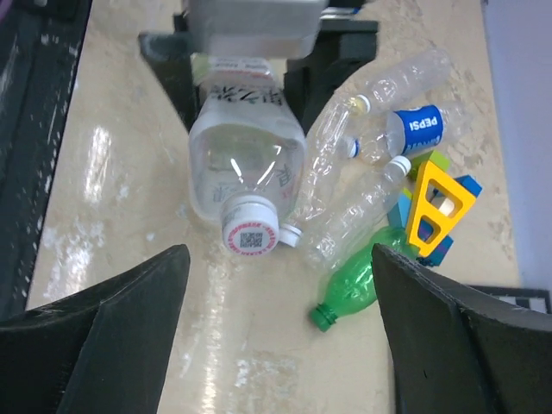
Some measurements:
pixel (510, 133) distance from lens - 25.2 inches.
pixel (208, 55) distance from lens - 4.3 inches.
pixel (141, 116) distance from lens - 16.4 inches.
